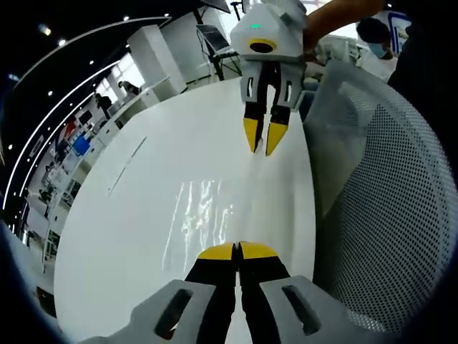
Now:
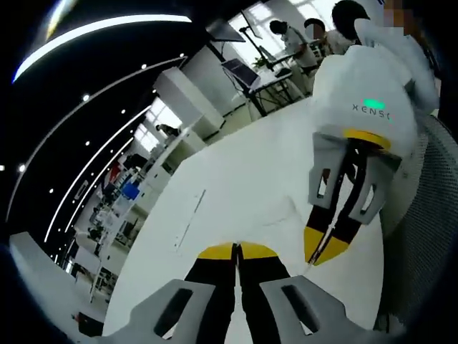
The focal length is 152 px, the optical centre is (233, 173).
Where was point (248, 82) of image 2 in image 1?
[217, 48]
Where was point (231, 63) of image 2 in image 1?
[207, 27]
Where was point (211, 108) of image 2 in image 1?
[177, 72]
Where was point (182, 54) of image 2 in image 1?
[167, 14]
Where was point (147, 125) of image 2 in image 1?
[111, 81]
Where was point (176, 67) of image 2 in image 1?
[156, 26]
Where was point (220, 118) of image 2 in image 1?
[182, 84]
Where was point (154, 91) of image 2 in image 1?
[127, 46]
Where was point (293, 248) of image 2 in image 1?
[212, 187]
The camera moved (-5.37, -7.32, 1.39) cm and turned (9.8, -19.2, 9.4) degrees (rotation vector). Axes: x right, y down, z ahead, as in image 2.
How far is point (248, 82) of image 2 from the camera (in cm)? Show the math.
Match in image 1: (217, 48)
Lens distortion: too large to triangulate
Estimated depth ≈ 80.2 cm
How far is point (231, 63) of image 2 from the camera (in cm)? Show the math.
Match in image 1: (207, 27)
Lens distortion: too large to triangulate
Estimated depth ≈ 80.1 cm
